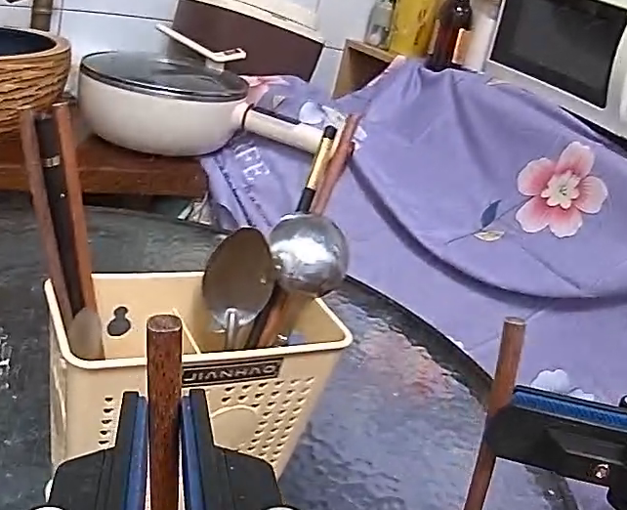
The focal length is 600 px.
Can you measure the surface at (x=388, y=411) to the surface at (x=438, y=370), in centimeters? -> around 10.6 centimeters
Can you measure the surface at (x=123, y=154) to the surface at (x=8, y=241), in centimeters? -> around 34.4 centimeters
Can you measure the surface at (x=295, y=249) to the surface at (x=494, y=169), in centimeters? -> around 78.1 centimeters
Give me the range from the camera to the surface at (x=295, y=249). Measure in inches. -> around 12.9 inches
